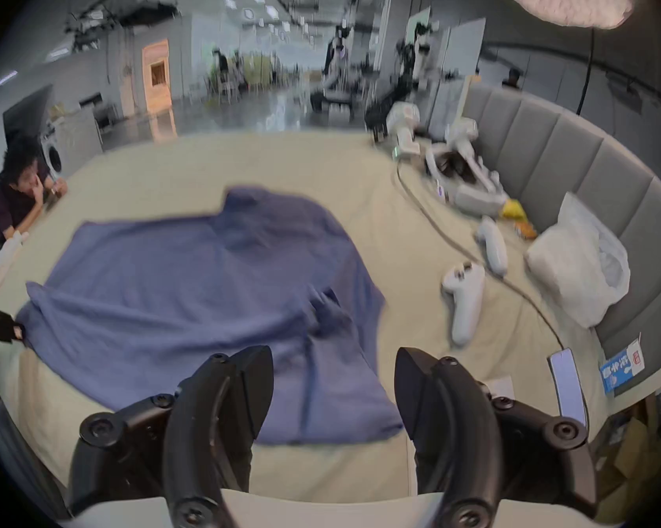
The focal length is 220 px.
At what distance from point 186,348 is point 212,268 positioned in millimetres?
121

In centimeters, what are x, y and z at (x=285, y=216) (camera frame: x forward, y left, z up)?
(34.4, 7.1, 7.5)

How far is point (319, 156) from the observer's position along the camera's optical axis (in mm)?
591

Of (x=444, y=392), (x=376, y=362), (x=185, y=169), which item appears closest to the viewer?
(x=444, y=392)

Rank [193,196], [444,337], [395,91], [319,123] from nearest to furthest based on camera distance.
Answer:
[444,337]
[193,196]
[395,91]
[319,123]

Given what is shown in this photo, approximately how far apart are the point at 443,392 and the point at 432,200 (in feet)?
1.627

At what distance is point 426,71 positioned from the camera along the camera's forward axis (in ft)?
5.164

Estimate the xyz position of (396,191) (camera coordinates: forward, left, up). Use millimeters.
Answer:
(487, -155, 169)

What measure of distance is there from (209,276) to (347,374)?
22.1cm

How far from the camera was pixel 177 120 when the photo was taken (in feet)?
9.657

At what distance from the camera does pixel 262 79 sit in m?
4.400

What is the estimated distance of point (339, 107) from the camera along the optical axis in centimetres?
276.2

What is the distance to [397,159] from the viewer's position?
2.094 ft

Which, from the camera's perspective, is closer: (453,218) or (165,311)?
(165,311)

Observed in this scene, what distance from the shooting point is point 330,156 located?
599 millimetres

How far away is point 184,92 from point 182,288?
704.2 centimetres

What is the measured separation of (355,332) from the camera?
254 millimetres

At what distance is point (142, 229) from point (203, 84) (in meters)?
6.620

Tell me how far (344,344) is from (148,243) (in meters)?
0.365

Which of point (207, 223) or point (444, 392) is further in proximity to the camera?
point (207, 223)

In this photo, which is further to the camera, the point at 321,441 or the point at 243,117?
the point at 243,117

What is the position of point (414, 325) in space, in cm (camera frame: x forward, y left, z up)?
(26.4, -10.6, -8.0)

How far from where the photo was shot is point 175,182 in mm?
450
